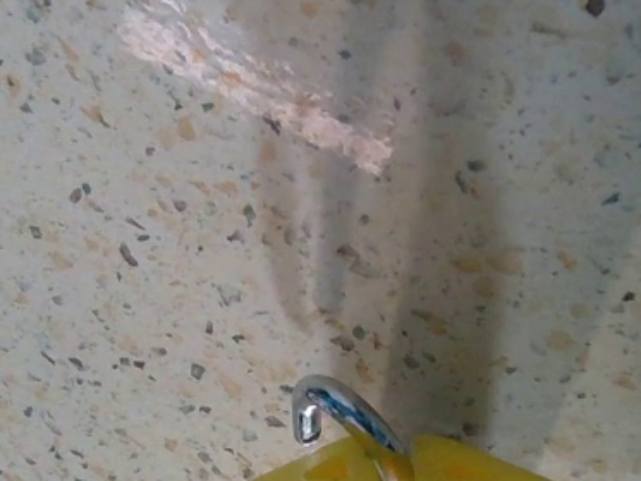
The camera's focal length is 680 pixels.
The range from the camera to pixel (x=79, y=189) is 0.10 m.
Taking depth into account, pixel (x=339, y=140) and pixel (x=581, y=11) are 0.03 m apart.
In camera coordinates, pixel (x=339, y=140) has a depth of 0.08 m.
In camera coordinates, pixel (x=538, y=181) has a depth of 0.08 m.
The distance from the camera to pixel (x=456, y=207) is 0.08 m.
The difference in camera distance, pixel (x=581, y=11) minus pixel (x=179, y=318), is -0.04 m.
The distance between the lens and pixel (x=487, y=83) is 0.07 m.
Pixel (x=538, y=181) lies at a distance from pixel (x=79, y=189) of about 0.07 m.
